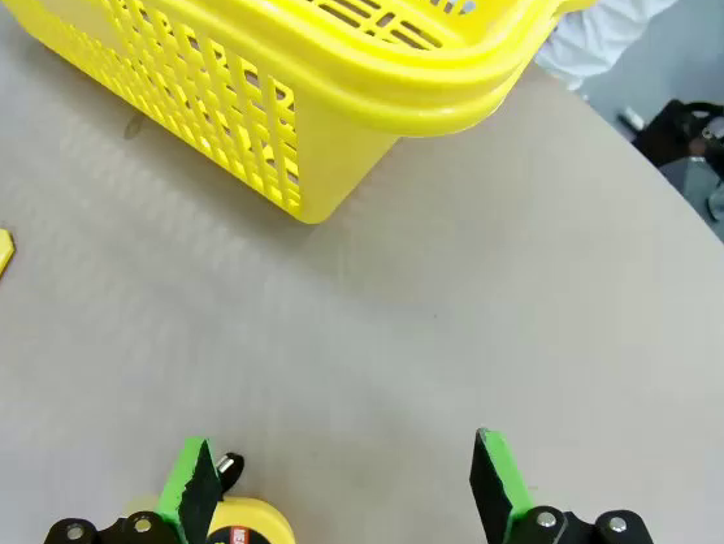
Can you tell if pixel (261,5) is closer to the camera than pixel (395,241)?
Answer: yes
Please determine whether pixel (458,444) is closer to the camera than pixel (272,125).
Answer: no
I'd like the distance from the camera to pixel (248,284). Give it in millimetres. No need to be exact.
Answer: 261 millimetres
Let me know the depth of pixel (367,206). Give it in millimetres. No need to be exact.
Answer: 272 millimetres
